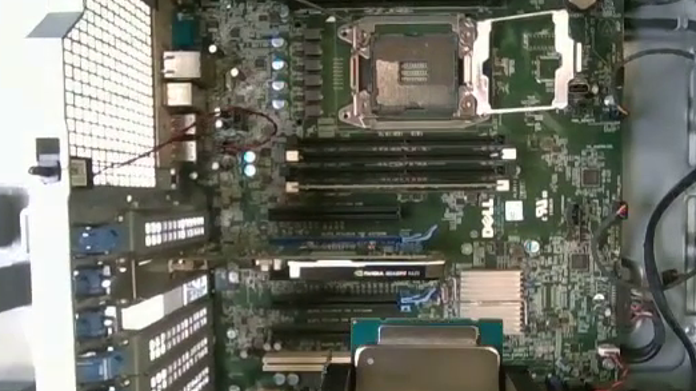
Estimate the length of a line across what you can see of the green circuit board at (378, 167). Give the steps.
Physical size: about 28.7 cm
Edges: (206, 172), (621, 160)
Size in pixels = sqrt((621 - 206)^2 + (172 - 160)^2) = 415 px
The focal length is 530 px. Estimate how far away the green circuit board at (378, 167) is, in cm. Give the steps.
Depth = focal length * physical size / size in pixels = 530 * 28.7 / 415 = 36.7 cm
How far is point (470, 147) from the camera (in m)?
0.362
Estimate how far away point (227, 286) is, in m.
0.370
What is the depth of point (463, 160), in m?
0.363
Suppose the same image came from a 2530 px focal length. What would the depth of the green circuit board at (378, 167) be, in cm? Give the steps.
Depth = focal length * physical size / size in pixels = 2530 * 28.7 / 415 = 175.0 cm
